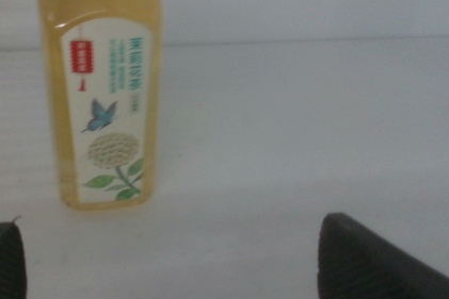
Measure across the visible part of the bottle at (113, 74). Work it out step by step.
Physical span: about 5.7 cm
Edges: (47, 74), (158, 74)
Span in pixels = 158 - 47 = 111 px
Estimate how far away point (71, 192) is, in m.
0.290
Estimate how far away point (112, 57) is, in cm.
23.5
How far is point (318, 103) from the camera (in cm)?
42.1
